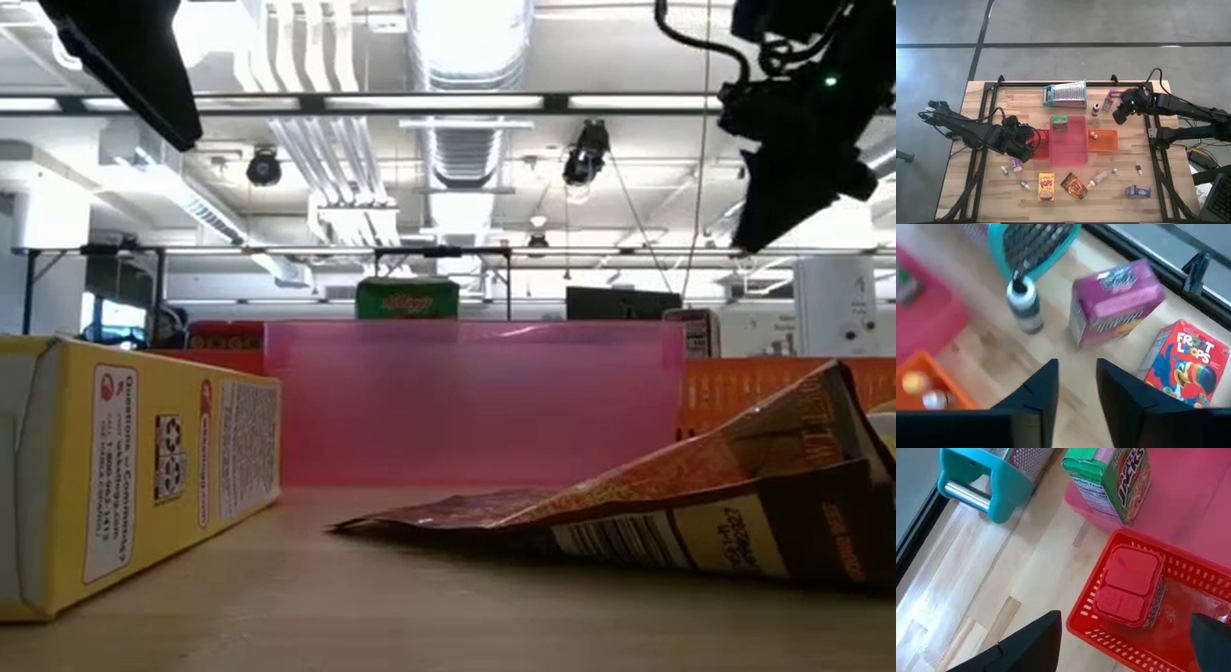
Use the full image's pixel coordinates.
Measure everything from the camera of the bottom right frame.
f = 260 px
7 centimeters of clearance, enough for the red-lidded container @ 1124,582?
yes

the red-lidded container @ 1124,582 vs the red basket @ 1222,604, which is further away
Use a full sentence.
Between the red-lidded container @ 1124,582 and the red basket @ 1222,604, the more distant from the lens is the red basket.

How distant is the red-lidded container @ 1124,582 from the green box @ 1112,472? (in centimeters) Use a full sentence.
Between the green box @ 1112,472 and the red-lidded container @ 1124,582, the distance is 9.4 centimeters.

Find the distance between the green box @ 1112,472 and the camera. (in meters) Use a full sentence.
In this image, the depth of the green box @ 1112,472 is roughly 0.225 meters.

